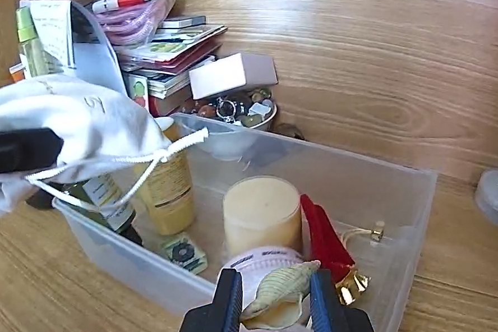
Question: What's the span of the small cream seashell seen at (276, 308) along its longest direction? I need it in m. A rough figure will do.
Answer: 0.03

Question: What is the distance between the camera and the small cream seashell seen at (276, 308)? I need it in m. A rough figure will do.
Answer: 0.11

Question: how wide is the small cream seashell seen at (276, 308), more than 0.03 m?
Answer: No.

